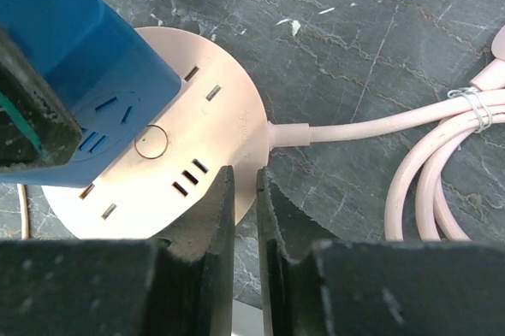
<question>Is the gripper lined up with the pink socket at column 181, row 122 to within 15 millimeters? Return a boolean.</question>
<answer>False</answer>
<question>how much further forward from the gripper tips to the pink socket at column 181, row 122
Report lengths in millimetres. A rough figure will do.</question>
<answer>About 20 millimeters.</answer>
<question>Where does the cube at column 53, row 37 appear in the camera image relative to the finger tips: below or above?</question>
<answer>Above.</answer>
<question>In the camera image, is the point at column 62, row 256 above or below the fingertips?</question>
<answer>Below.</answer>
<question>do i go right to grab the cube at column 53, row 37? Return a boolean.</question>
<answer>False</answer>
